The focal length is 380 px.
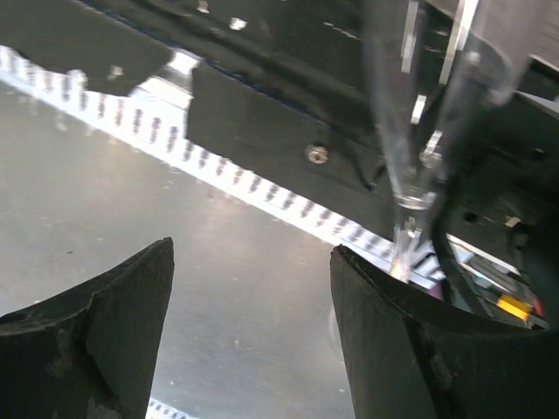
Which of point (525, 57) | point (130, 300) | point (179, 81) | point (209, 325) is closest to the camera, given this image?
point (130, 300)

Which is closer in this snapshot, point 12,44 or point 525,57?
point 525,57

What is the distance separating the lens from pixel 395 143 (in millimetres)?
184

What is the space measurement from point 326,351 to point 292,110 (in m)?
0.201

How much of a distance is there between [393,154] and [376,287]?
10.3 cm

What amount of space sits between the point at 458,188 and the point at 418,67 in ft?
0.201

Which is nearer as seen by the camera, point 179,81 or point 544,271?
point 544,271

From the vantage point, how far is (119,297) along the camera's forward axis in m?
0.092

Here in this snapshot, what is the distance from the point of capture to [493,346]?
0.164 feet

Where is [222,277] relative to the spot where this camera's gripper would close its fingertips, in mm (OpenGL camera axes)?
(-30, -32, -125)

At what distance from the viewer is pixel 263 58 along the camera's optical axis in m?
0.176

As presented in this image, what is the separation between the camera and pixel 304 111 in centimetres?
18.7

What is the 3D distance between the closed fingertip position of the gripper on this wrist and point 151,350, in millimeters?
50

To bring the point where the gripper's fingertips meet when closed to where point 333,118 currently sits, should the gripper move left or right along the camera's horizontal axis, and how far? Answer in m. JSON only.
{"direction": "right", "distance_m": 0.038}

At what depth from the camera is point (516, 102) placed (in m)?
0.160

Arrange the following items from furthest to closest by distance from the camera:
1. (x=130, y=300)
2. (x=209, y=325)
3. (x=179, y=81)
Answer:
(x=209, y=325) > (x=179, y=81) > (x=130, y=300)

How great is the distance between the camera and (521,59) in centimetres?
15.6

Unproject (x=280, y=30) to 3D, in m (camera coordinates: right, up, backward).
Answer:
(0.000, 0.079, -0.167)

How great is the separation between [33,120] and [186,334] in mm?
211

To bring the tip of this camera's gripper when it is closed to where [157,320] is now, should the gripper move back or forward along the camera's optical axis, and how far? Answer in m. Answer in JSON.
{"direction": "back", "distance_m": 0.020}

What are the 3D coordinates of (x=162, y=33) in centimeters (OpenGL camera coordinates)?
(-5.6, 8.5, -17.8)

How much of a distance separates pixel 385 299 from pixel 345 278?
3.5cm

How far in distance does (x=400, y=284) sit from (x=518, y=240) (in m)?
0.118

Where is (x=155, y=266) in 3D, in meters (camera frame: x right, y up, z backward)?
(-0.041, -0.019, -0.124)

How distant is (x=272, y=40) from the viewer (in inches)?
6.69

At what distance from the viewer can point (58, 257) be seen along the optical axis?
0.306 m

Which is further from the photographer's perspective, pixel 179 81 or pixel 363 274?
pixel 179 81
